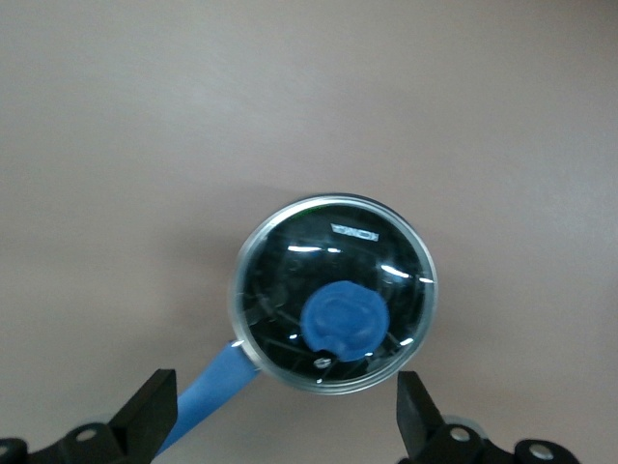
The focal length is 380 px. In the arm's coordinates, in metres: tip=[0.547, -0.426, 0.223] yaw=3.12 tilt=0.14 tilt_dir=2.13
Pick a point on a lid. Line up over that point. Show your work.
Lid: pixel (335, 285)
Where the gripper would land: (285, 281)
Offset right in the picture: about 0.036 m
Offset up in the picture: about 0.005 m
Picture right, in the arm's axes = (cos(yaw), sin(yaw)) = (cos(3.12), sin(3.12)) = (-1.000, 0.022)
Picture up, in the arm's axes = (-sin(yaw), cos(yaw)) = (-0.022, -1.000)
Move = offset right * picture right + offset up * picture up = 0.036 * (-1.000, 0.022) + 0.005 * (-0.022, -1.000) = (-0.036, -0.004) m
Target = tip + move = (0.547, -0.426) + (-0.036, -0.004) = (0.511, -0.430) m
Length of the move = sqrt((-0.036)^2 + (-0.004)^2) = 0.036 m
Already lined up (within 0.02 m)? 0.036 >= 0.02, so no
